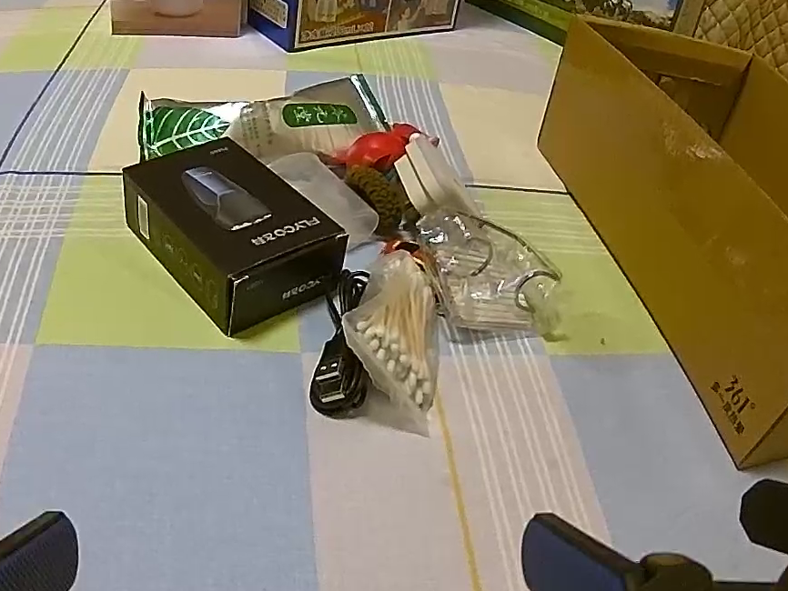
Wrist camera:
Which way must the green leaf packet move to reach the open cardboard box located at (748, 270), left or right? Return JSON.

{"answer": "right"}

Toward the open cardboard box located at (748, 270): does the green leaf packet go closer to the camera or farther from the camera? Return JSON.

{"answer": "closer"}

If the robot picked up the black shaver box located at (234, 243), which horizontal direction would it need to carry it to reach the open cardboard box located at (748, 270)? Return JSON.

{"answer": "right"}

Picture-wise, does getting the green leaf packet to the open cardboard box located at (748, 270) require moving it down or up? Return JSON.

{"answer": "down"}

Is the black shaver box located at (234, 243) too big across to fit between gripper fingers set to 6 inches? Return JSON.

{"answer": false}

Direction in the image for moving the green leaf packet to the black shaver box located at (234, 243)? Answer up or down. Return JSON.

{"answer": "down"}

